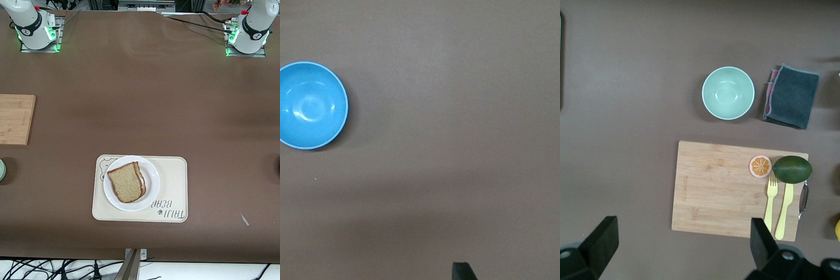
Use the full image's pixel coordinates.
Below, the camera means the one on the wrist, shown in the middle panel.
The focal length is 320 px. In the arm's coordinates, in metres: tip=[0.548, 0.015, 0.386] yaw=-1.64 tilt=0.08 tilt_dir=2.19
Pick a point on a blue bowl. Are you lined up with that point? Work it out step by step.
Blue bowl: at (305, 104)
Going straight down, the gripper lands at: (385, 152)
Error right in the picture ≈ -0.133 m
Error up in the picture ≈ 0.083 m
Picture right, in the arm's axes = (cos(yaw), sin(yaw)) = (cos(-1.64), sin(-1.64)) = (-0.069, -0.998)
Picture up, in the arm's axes = (-sin(yaw), cos(yaw)) = (0.998, -0.069)
Move = error right × picture right + error up × picture up = -0.133 × (-0.069, -0.998) + 0.083 × (0.998, -0.069) = (0.092, 0.127) m
New position = tip + move = (0.548, 0.015) + (0.092, 0.127) = (0.640, 0.142) m
Distance to move = √(0.092² + 0.127²) = 0.157 m
Lined up (within 0.02 m)? 0.157 ≥ 0.02, so no
